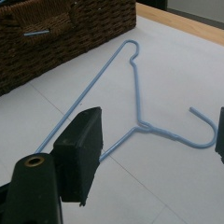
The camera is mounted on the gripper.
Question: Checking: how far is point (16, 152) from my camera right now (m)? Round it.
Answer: I'd say 0.26 m.

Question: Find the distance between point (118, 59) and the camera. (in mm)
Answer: The camera is 367 mm from point (118, 59).

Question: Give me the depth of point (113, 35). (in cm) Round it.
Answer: Looks like 41 cm.

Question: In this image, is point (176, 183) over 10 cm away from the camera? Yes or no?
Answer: yes

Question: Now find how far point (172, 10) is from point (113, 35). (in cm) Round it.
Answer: 165 cm

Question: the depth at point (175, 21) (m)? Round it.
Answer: Close to 0.48 m.

